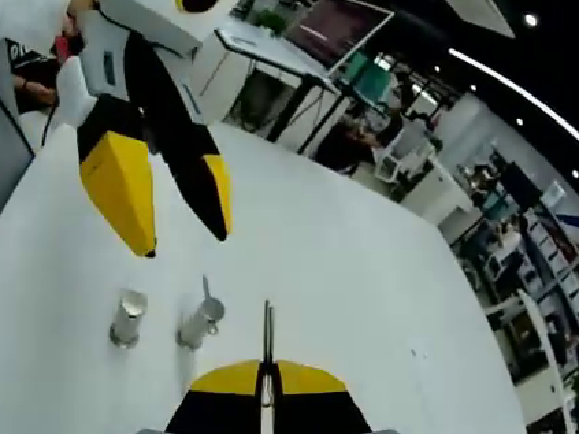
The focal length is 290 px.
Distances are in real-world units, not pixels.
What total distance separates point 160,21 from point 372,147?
2355mm

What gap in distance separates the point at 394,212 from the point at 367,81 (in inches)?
49.60

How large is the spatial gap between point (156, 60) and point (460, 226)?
4.065 meters

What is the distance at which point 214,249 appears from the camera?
32.7cm

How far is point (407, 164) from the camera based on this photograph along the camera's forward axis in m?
3.293

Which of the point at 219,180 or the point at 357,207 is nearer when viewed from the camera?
the point at 219,180

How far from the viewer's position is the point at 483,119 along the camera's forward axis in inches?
184.46

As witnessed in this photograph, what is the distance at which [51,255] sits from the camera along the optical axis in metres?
0.197

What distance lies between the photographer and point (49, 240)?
0.670ft

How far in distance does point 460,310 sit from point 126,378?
783mm

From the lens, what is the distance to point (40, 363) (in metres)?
0.135

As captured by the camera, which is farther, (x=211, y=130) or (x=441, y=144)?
(x=441, y=144)

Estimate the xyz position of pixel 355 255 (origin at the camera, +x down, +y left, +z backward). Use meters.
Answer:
(0.067, -0.118, -0.507)

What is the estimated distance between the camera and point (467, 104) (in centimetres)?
482.4

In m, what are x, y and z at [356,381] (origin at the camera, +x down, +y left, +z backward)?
(0.198, -0.088, -0.308)

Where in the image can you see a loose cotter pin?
(267, 330)

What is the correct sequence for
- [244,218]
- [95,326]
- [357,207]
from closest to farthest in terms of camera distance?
[95,326] < [244,218] < [357,207]

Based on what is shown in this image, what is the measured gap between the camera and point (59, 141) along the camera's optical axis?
0.937 feet
